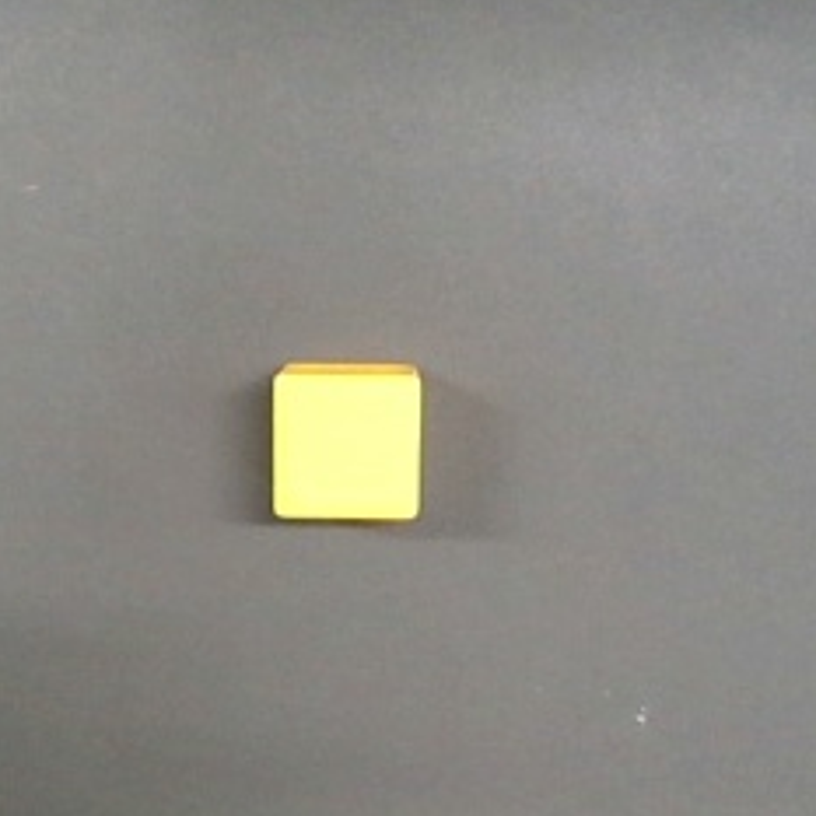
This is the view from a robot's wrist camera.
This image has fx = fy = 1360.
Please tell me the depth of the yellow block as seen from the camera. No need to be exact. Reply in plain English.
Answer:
I'd estimate 46 cm.
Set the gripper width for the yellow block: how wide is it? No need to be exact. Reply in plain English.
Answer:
The yellow block: about 5 cm.
